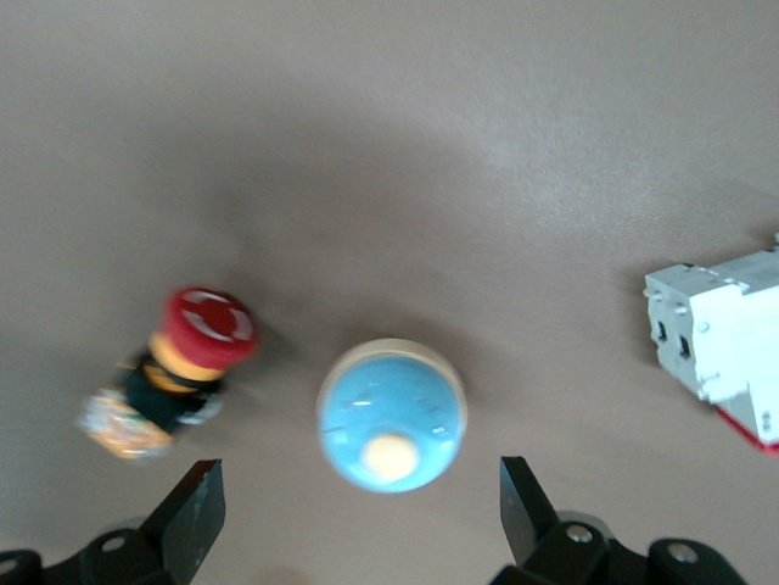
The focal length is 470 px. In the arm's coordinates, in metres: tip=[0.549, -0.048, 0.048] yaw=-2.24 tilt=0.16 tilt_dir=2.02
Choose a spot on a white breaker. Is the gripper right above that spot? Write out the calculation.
White breaker: pixel (718, 335)
Spot straight below the gripper: (365, 443)
Error right in the image ≈ 0.125 m
Error up in the image ≈ 0.042 m
Image right, in the arm's axes = (cos(yaw), sin(yaw)) = (cos(-2.24), sin(-2.24)) = (-0.620, -0.784)
Image up, in the arm's axes = (-sin(yaw), cos(yaw)) = (0.784, -0.620)
Move = error right × image right + error up × image up = 0.125 × (-0.620, -0.784) + 0.042 × (0.784, -0.620) = (-0.045, -0.124) m
Goal = tip + move = (0.549, -0.048) + (-0.045, -0.124) = (0.504, -0.172) m
Distance to move = √((-0.045)² + (-0.124)²) = 0.132 m
Lined up (within 0.02 m)? 0.132 ≥ 0.02, so no
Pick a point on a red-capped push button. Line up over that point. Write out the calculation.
Red-capped push button: pixel (184, 366)
Spot straight below the gripper: (365, 443)
Error right in the image ≈ -0.071 m
Error up in the image ≈ 0.027 m
Image right, in the arm's axes = (cos(yaw), sin(yaw)) = (cos(-2.24), sin(-2.24)) = (-0.620, -0.784)
Image up, in the arm's axes = (-sin(yaw), cos(yaw)) = (0.784, -0.620)
Move = error right × image right + error up × image up = -0.071 × (-0.620, -0.784) + 0.027 × (0.784, -0.620) = (0.065, 0.039) m
Goal = tip + move = (0.549, -0.048) + (0.065, 0.039) = (0.614, -0.009) m
Distance to move = √(0.065² + 0.039²) = 0.076 m
Lined up before moving (within 0.02 m)? 0.076 ≥ 0.02, so no
